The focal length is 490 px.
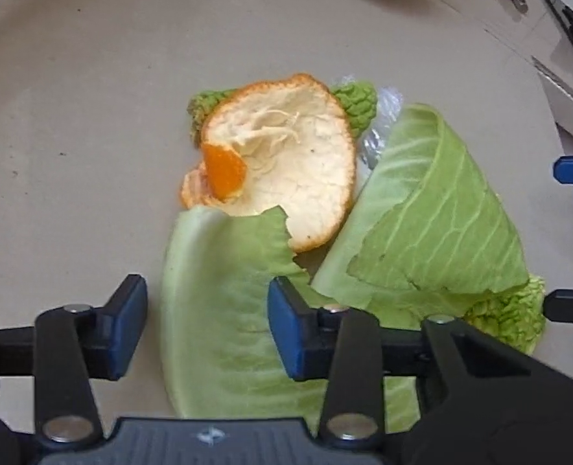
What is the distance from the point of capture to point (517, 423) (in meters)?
0.062

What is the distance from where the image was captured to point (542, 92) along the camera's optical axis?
46.8cm

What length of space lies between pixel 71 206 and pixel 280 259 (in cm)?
8.3

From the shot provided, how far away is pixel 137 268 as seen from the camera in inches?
6.81

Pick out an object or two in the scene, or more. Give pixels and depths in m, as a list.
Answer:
- pale leaf [216,307]: 0.150 m

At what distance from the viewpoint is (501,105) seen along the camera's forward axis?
0.390 m

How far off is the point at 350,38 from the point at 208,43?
12.0 cm

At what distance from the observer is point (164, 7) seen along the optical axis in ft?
0.845

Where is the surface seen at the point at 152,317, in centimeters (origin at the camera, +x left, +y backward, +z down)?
(4.7, -16.6, 3.1)

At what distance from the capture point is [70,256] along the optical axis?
16.2 centimetres

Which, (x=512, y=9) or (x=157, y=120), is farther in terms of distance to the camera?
(x=512, y=9)

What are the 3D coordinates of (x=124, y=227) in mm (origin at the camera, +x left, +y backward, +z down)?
(62, -178, -1)

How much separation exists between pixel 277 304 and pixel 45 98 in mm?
143

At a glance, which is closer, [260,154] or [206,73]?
[260,154]

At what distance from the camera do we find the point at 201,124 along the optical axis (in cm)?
20.8

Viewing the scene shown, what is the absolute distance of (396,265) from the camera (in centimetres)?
15.7

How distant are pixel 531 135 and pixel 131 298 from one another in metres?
0.385

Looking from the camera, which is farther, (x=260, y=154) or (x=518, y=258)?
(x=260, y=154)
